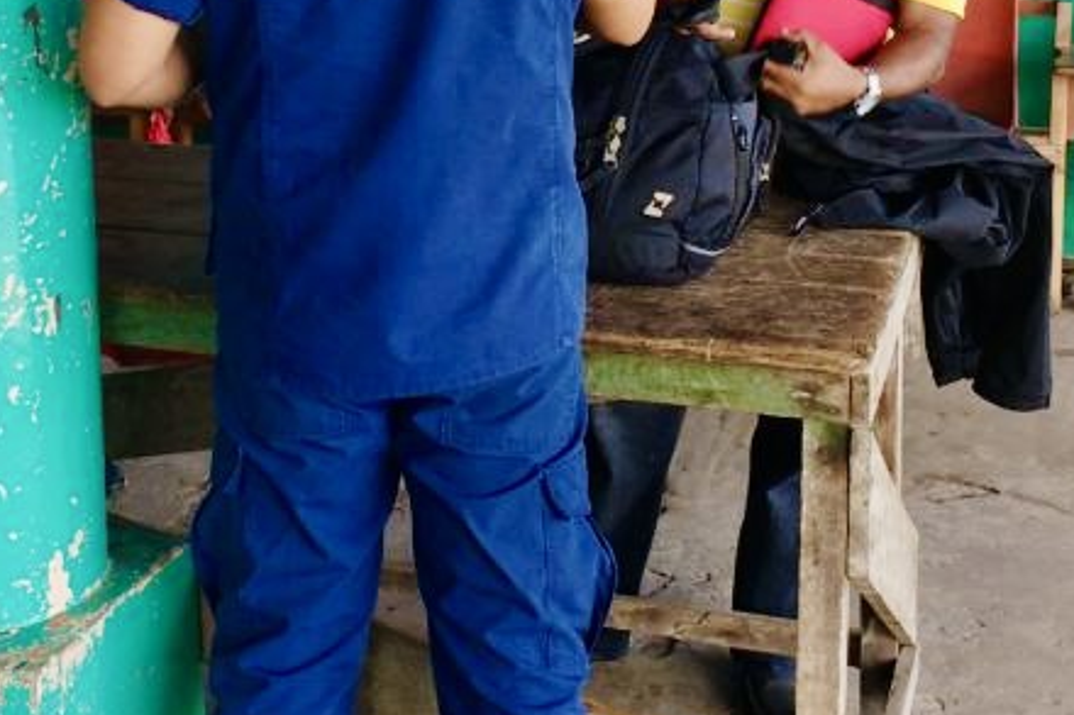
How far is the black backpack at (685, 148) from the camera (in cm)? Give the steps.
Endpoints: (673, 12), (673, 286)
Real size ≈ 34.5 cm
Size in the image = 286 - 12 = 274 px
Focal length ≈ 1790 px
Depth = focal length * real size / size in the image = 1790 * 34.5 / 274 = 225.4 cm
